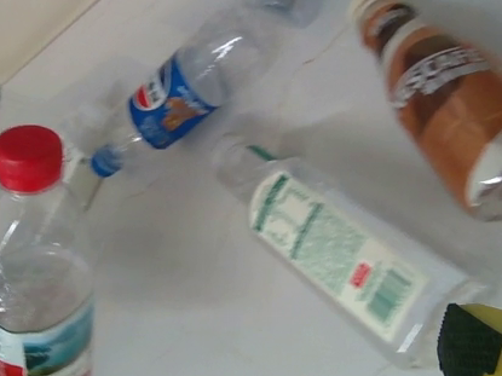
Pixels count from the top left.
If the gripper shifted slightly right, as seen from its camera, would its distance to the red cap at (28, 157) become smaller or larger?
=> Larger.
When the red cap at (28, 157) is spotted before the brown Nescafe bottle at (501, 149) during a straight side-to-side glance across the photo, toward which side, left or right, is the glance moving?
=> Right.
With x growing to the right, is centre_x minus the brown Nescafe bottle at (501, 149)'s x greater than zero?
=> No.
